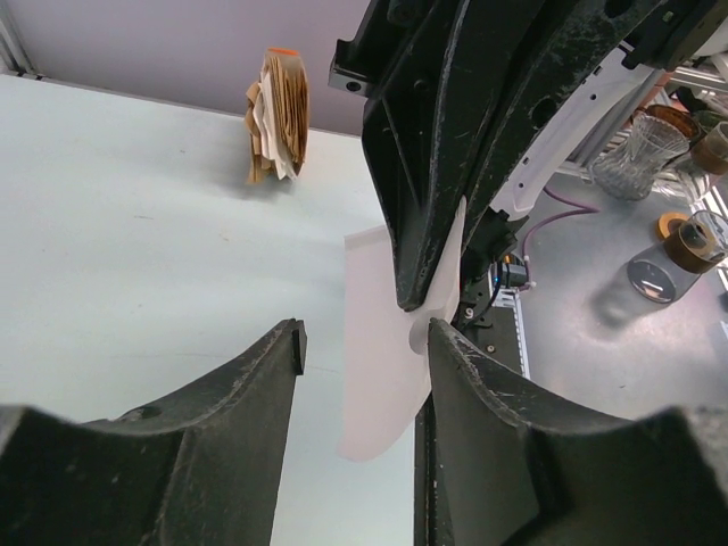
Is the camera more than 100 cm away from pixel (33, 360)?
no
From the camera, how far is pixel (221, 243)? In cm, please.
The depth is 61.1 cm.
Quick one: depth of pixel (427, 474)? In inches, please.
Looks like 19.2 in.
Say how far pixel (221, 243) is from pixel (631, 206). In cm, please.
Straight line: 71.8 cm.
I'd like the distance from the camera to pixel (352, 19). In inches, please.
I'd estimate 26.6 in.
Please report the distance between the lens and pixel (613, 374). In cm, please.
I'd estimate 59.9 cm.
